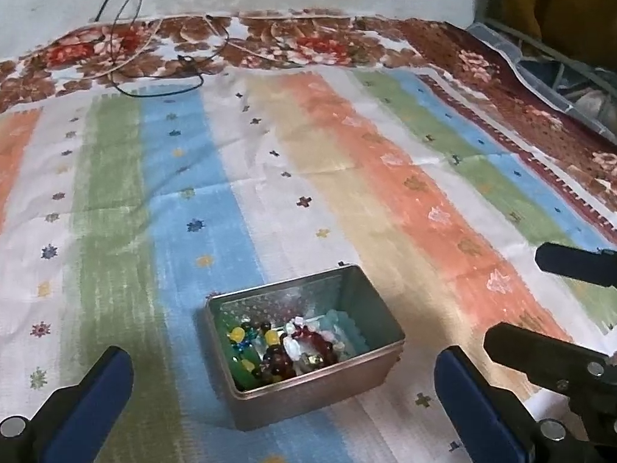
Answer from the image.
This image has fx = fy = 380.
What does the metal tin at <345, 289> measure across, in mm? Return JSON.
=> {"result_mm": 107}
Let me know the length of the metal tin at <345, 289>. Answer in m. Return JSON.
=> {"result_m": 0.159}
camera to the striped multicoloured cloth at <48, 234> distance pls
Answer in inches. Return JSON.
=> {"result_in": 15.6}
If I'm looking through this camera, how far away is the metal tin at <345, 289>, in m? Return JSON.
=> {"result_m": 0.339}
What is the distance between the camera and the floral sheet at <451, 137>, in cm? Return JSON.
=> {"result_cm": 66.8}
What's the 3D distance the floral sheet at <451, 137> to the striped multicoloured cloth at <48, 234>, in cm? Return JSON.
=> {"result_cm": 70.7}
